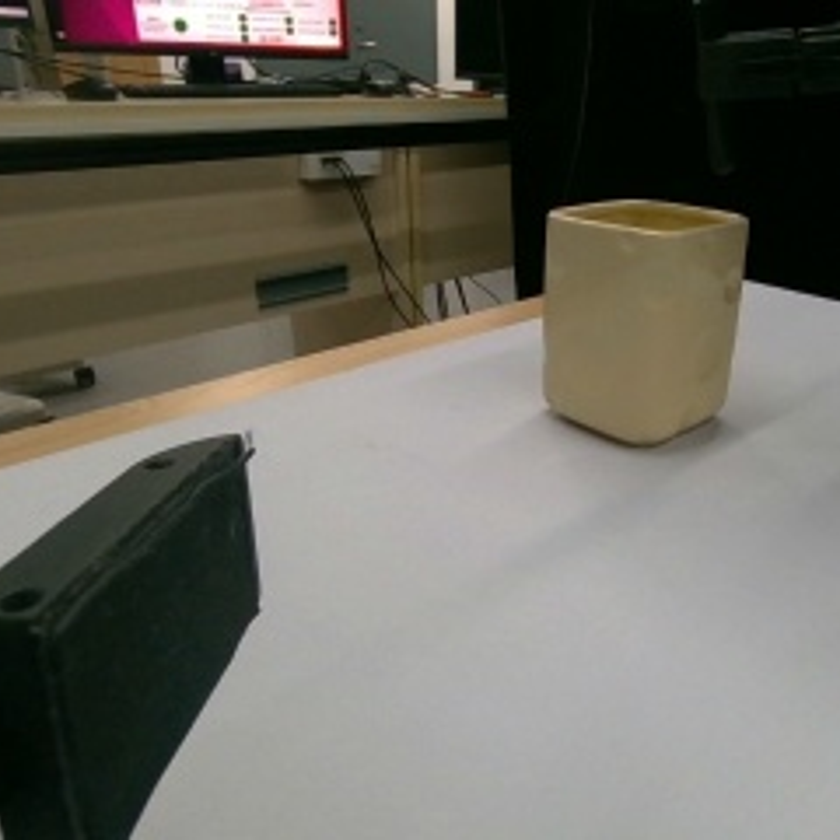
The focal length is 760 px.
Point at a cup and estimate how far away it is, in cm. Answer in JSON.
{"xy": [645, 316], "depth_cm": 35.0}
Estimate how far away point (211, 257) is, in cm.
144.8
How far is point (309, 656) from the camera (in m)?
0.248
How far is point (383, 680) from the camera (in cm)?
23.8
